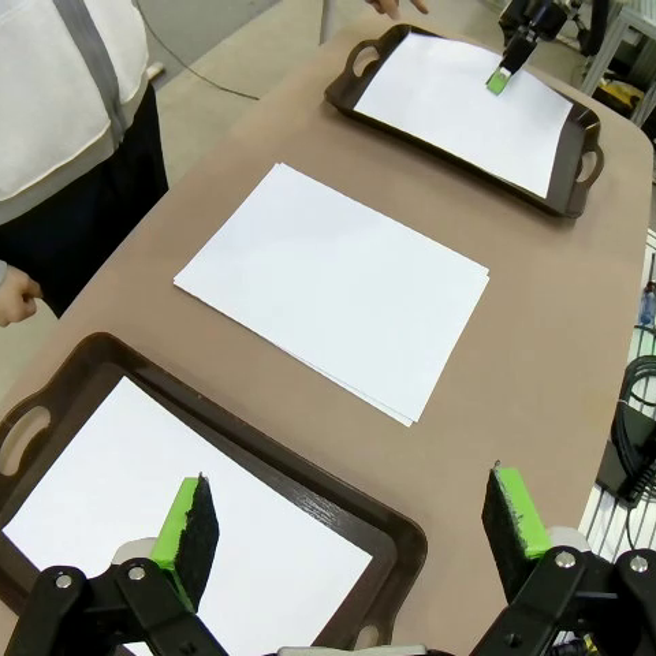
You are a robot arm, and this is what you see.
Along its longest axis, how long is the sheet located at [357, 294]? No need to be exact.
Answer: 29 cm
